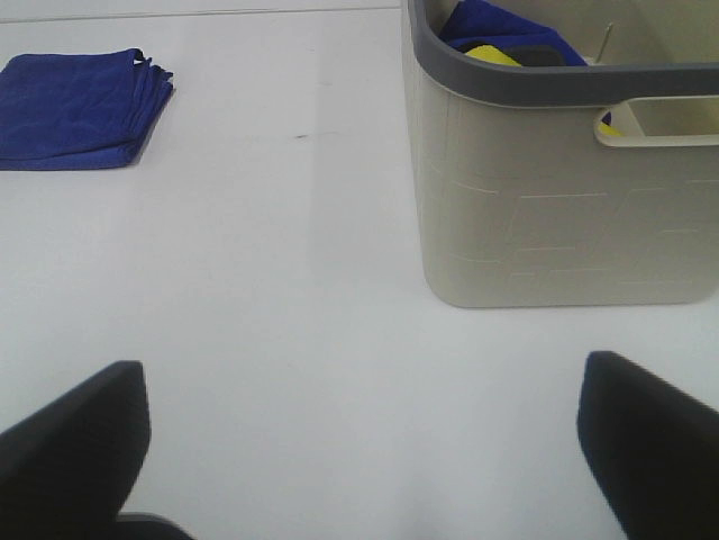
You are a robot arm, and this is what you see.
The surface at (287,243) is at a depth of eighteen inches.
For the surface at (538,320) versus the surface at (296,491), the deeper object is the surface at (538,320).
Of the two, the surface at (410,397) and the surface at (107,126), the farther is the surface at (107,126).
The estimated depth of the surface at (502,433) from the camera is fourteen inches.
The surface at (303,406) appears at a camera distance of fifteen inches.
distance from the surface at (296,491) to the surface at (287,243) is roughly eight inches
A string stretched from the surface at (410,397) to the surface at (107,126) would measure fifteen inches.
